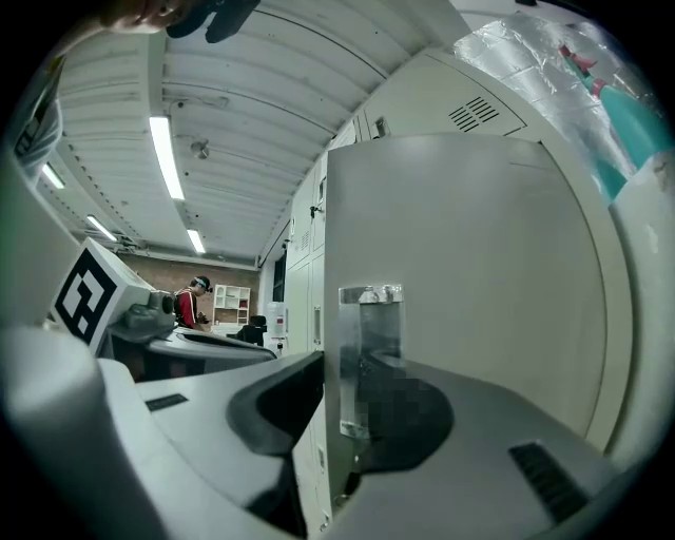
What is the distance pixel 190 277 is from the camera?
3.261 m

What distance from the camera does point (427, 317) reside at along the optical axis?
97 mm

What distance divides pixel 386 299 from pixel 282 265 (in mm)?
3679

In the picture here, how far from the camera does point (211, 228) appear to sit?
8.664 ft

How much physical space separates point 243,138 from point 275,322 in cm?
205.1

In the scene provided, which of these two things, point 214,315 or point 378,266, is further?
point 214,315

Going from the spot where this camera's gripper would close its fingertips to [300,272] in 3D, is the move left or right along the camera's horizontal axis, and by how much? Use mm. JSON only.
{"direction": "left", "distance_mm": 141}

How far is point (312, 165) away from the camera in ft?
5.624

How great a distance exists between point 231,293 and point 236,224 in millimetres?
1994

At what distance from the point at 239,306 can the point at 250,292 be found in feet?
1.497

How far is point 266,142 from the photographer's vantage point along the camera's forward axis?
4.420 feet

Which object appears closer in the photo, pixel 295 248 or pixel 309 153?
pixel 295 248

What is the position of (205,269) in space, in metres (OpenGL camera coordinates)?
(-3.547, 0.041, -3.488)

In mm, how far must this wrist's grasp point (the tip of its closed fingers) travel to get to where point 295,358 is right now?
25

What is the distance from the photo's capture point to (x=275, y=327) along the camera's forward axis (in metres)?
1.707

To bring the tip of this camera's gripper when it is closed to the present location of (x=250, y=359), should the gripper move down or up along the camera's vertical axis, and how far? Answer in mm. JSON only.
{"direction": "down", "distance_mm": 18}

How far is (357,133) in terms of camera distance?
389 millimetres

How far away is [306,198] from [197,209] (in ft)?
8.990

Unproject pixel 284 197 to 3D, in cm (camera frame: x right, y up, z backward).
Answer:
(-83.9, 111.2, -222.7)

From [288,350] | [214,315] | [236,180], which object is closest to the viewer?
[288,350]

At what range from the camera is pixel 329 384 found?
0.338 ft

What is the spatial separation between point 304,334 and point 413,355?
17.85 inches

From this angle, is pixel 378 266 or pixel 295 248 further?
pixel 295 248

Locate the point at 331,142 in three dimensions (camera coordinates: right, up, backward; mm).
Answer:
(-31, 511, -536)

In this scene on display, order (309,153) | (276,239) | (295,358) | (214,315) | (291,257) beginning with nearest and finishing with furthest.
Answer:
(295,358)
(291,257)
(309,153)
(276,239)
(214,315)

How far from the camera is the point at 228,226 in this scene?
8.806 ft

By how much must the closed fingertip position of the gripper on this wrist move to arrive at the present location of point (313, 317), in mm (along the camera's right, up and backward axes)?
(-68, -83, -343)
